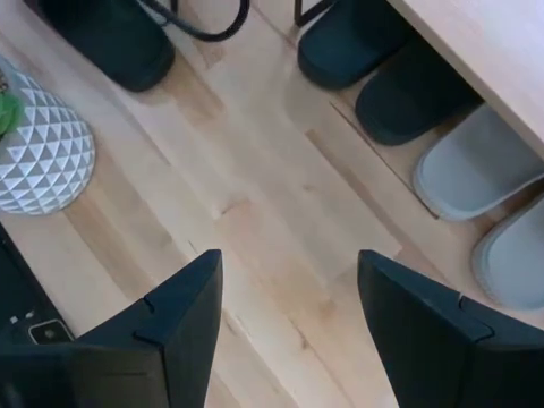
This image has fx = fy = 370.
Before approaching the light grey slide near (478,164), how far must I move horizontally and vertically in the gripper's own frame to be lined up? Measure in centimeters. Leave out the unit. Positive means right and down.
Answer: (19.4, 3.4)
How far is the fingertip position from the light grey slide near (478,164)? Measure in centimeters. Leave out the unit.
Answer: 31.7
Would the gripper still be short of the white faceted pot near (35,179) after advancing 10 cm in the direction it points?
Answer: Yes
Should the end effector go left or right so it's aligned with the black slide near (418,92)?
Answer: right
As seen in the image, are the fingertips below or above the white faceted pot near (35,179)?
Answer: Below
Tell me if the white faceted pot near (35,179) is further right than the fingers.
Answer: No
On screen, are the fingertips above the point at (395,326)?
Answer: Yes
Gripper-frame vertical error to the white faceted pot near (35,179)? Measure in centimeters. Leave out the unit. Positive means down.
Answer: 4.0
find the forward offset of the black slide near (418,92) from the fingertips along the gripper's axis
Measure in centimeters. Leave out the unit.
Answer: 28.6
